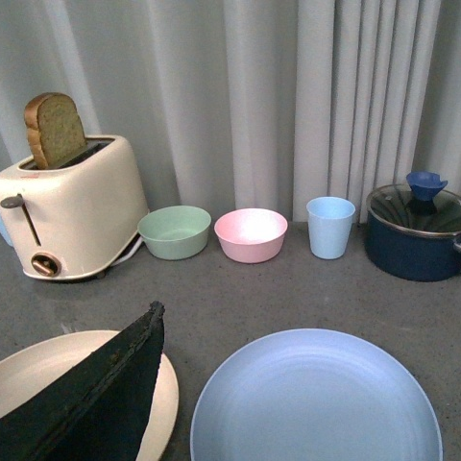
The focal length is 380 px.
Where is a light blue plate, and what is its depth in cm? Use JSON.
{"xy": [317, 400], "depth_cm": 38.8}
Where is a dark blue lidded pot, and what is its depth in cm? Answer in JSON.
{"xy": [422, 230], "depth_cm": 52.6}
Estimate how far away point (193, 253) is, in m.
0.614
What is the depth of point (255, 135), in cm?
62.9
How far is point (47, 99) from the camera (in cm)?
51.2
